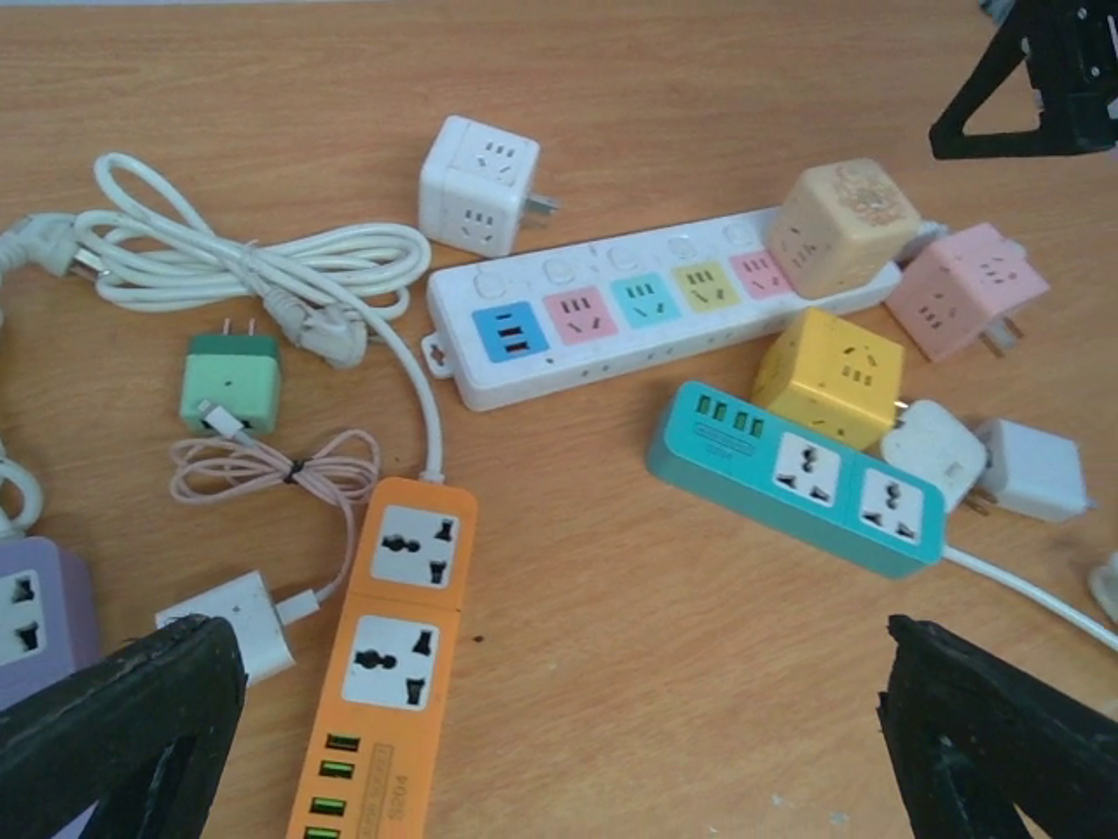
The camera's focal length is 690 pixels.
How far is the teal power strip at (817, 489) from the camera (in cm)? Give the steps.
Physical size ≈ 16.1 cm
Endpoints: (660, 422), (942, 543)
Apparent size = √((942 − 660)² + (543 − 422)²) = 307 px
Distance = focal length × physical size ÷ apparent size = 690 × 16.1 ÷ 307 = 36.2 cm
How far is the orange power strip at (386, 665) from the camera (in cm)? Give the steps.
Physical size ≈ 4.8 cm
Endpoints: (332, 655), (449, 677)
Apparent size = √((449 − 332)² + (677 − 655)²) = 119 px
Distance = focal length × physical size ÷ apparent size = 690 × 4.8 ÷ 119 = 27.8 cm
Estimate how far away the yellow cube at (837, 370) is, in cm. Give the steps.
Physical size ≈ 6.3 cm
Endpoints: (811, 429), (857, 325)
Apparent size = √((857 − 811)² + (429 − 325)²) = 114 px
Distance = focal length × physical size ÷ apparent size = 690 × 6.3 ÷ 114 = 38.1 cm
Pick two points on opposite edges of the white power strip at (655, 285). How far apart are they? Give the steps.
Physical size ≈ 8.2 cm
Endpoints: (645, 231), (670, 360)
Apparent size = √((670 − 645)² + (360 − 231)²) = 131 px
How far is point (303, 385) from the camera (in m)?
0.360
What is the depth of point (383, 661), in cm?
27.8
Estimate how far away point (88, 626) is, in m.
0.280
